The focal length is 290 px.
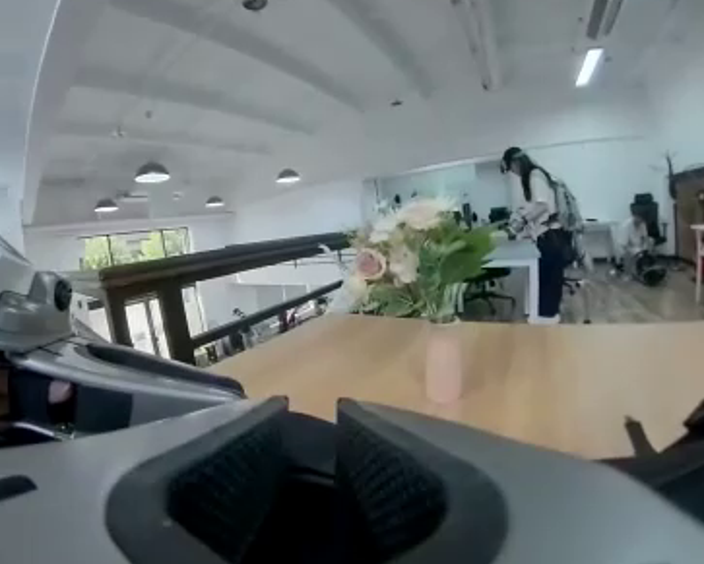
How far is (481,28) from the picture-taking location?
2.816 m

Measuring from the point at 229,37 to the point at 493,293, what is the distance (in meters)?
4.357

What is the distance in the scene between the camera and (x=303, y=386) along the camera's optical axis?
1.735 feet

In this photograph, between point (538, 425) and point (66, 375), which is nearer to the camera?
point (66, 375)

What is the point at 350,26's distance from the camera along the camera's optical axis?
2881 mm

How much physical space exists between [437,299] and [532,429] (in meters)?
0.218

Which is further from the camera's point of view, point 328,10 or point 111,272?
point 328,10

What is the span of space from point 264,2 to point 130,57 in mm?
2211

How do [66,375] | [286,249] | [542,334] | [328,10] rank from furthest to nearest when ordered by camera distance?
[328,10], [286,249], [542,334], [66,375]

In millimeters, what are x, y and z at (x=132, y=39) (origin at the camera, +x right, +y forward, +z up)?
(-2421, 2112, 2781)

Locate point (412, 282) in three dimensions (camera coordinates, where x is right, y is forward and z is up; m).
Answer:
(0.074, 0.362, 0.000)

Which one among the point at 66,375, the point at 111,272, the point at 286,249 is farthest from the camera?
the point at 286,249

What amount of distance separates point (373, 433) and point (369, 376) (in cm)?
48.2

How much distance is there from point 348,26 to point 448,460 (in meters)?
4.251

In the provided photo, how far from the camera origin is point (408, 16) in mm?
2782

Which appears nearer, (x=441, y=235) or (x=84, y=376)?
(x=84, y=376)

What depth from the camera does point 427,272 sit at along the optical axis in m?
0.368

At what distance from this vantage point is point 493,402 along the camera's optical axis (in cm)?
42.1

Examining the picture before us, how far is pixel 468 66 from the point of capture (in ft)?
13.304

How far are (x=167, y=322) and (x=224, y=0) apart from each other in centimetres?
344.1

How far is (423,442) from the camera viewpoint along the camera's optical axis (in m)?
0.077

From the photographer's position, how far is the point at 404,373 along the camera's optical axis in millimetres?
551

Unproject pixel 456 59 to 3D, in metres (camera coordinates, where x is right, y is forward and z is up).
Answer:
(1.761, 3.822, 3.434)
